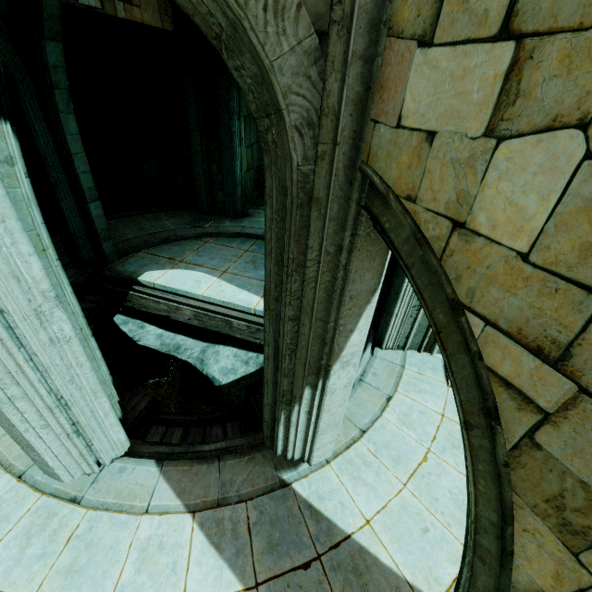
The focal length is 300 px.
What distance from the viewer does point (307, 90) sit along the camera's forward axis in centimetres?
199

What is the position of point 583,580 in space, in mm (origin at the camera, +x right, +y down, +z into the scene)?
(1406, 1393, 1449)

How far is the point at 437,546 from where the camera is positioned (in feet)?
13.3

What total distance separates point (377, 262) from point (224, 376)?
7161 mm

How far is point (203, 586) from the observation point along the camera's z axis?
11.7ft

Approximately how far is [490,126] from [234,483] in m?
5.14

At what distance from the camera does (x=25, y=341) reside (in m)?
3.03

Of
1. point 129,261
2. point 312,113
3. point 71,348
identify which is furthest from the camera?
point 129,261

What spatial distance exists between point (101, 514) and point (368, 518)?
373 cm

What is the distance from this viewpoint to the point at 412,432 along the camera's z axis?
5.38 meters

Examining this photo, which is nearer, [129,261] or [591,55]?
[591,55]

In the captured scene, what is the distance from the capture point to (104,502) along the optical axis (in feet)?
13.7

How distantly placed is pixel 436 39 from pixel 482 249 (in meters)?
1.09

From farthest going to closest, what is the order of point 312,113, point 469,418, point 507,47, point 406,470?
point 406,470, point 312,113, point 469,418, point 507,47

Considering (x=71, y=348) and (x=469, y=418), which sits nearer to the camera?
(x=469, y=418)

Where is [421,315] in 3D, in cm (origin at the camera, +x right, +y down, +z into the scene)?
(275, 44, 649)

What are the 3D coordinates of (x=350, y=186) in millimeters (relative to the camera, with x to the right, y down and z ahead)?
(416, -843, 2275)

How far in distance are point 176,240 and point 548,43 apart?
11197 millimetres

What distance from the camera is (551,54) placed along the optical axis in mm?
1132

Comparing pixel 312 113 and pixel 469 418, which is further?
pixel 312 113

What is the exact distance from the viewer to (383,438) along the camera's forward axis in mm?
5246

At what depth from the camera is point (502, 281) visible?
1.47 meters

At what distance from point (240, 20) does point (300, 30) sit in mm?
356
